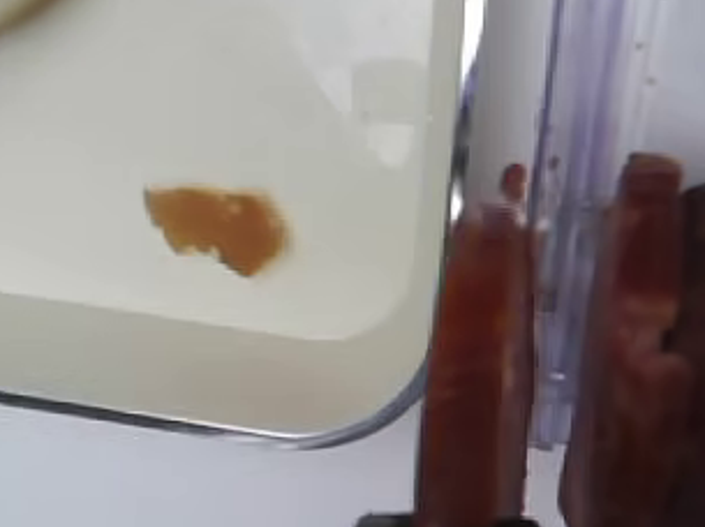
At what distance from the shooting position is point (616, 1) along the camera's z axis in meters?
0.184

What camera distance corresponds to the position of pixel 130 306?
22.3cm

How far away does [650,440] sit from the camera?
0.144 m

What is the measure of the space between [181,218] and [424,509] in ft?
0.386

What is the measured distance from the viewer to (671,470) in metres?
0.146

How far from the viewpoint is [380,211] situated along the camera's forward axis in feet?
0.668

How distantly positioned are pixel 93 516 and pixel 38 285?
0.053 meters

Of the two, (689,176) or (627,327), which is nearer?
(627,327)

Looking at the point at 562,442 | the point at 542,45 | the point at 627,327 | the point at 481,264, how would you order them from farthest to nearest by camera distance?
the point at 562,442, the point at 542,45, the point at 627,327, the point at 481,264

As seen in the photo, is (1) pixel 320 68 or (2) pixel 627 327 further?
(1) pixel 320 68

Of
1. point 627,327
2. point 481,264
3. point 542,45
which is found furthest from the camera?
point 542,45

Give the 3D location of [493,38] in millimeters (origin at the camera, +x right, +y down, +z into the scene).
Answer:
(24, -38, 191)

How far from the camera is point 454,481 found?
0.104m

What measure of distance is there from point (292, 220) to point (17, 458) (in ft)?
0.278

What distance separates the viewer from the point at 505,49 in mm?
191

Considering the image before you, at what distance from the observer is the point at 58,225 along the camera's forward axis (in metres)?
0.220

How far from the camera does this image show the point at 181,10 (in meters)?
0.199

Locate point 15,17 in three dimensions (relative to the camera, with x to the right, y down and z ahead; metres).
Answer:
(-0.056, -0.041, 0.198)

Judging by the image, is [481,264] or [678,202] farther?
[678,202]

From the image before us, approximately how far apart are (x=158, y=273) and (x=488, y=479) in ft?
0.412

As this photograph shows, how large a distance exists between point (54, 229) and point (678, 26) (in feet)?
0.395

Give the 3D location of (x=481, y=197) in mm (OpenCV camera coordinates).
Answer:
(23, -12, 200)

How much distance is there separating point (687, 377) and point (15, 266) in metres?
0.138
